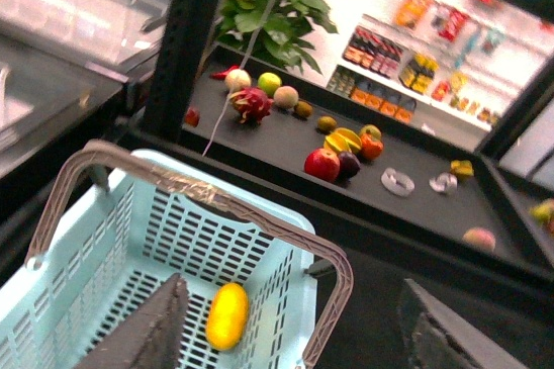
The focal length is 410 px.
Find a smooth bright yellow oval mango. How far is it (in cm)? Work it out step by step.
Position in the image: (226, 314)
Endpoints: (217, 350), (237, 283)
Size in the image = √((237 - 217)² + (350 - 283)²) = 70 px
Real size ≈ 10.6 cm
Distance = focal length × real size / size in the image = 410 × 10.6 / 70 = 62.1 cm
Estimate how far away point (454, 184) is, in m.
1.40
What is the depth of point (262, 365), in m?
0.48
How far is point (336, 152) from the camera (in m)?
1.27
